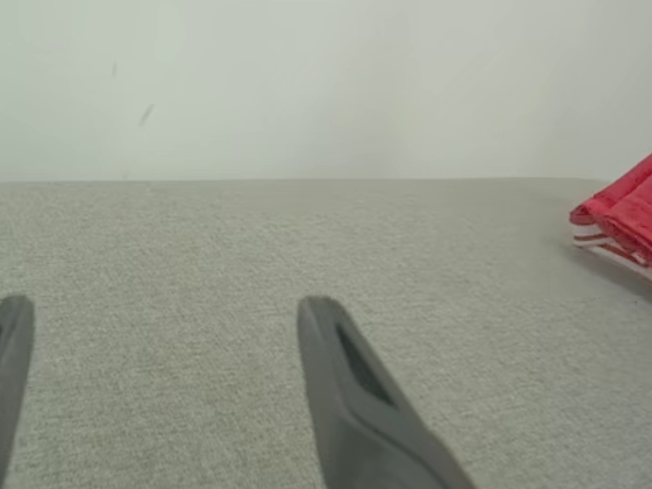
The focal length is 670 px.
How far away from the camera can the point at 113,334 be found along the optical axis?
23.3 cm

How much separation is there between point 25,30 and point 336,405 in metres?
0.443

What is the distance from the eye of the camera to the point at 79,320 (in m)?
0.234

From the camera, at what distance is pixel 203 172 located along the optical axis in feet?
1.890

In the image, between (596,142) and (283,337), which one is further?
(596,142)

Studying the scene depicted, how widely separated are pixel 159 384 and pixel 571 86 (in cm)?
70.2

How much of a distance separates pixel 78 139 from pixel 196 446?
36.3 cm

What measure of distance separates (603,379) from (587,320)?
54 mm

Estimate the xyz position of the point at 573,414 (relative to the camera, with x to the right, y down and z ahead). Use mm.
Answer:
(95, 67, 282)

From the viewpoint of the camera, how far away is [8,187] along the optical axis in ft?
1.126

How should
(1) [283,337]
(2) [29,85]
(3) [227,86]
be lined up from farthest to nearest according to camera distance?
1. (3) [227,86]
2. (2) [29,85]
3. (1) [283,337]

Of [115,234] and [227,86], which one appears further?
[227,86]

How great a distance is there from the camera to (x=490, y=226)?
1.484ft

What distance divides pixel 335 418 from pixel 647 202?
38.3 cm

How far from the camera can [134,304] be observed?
10.00 inches

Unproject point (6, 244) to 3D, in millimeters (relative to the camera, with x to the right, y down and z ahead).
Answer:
(-141, -2, 271)

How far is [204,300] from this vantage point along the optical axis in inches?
10.73

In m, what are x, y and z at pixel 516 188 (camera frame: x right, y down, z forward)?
(0.143, -0.043, 0.563)

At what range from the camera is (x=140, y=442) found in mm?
192

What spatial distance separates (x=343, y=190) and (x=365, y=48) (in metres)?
0.211

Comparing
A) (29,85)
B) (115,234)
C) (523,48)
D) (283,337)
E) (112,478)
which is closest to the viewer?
(112,478)

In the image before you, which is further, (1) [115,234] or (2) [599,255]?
(2) [599,255]

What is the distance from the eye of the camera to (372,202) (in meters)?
0.449
